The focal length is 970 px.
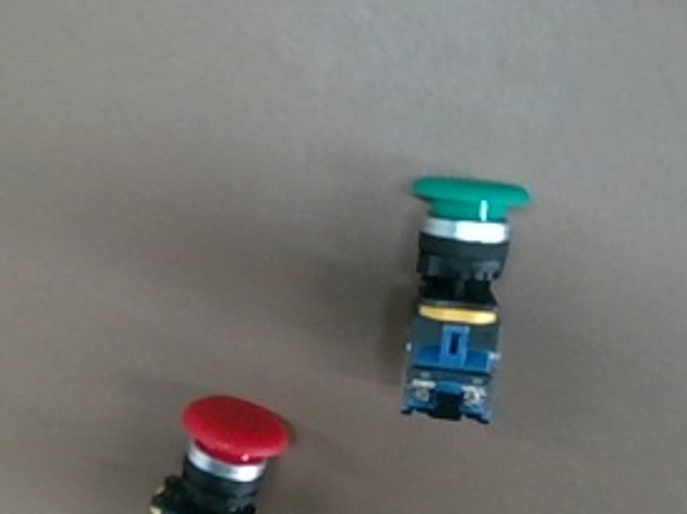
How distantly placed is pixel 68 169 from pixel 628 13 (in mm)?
200

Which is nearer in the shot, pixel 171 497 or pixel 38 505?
pixel 171 497

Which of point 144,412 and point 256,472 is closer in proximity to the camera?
point 256,472

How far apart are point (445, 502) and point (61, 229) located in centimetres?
17.5

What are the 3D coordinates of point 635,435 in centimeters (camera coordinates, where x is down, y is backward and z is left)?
(6.4, -35.2, -10.3)

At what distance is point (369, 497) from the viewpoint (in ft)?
1.185

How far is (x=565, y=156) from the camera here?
13.46 inches

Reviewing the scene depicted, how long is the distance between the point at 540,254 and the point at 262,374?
10.8cm

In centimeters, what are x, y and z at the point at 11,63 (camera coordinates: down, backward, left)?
(-7.0, -34.9, 12.1)

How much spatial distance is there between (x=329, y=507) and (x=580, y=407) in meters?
0.099

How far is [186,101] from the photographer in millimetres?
347

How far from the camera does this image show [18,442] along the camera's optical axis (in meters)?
0.368

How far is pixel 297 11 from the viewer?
341 millimetres

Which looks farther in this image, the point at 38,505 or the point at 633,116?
the point at 38,505

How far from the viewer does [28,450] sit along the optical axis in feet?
1.206

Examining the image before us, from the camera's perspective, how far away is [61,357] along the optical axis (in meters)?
0.362

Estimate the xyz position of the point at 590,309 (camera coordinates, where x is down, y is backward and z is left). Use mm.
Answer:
(19, -348, -85)

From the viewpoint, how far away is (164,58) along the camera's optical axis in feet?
1.134

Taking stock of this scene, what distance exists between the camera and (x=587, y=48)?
1.106ft

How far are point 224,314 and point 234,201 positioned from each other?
0.137 ft

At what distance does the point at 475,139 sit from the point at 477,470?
11.9 centimetres
